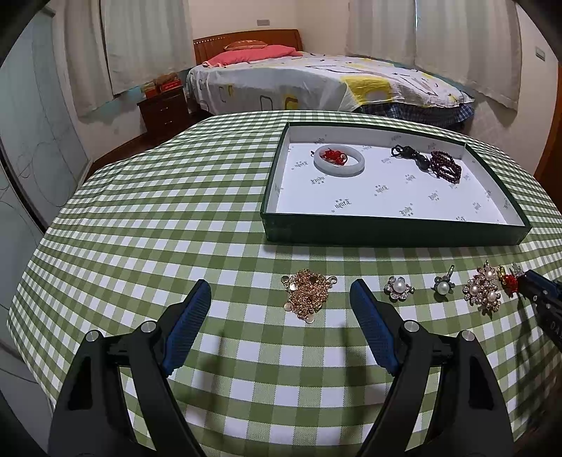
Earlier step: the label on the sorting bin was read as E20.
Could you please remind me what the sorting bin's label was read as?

The sorting bin's label was read as E20.

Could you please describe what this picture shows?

Black gripper fingers reach over a table with a green checked cloth, where small brooch-like ornaments lie near a white-lined tray, with a bed in the background.

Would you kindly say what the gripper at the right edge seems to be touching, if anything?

A small red ornament

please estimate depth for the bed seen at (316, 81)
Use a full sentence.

The z-distance from the camera to the bed seen at (316, 81) is 53.8 centimetres.

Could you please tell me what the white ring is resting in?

The dark-rimmed tray

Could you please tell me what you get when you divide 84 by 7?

Dividing 84 by 7 gives 12.

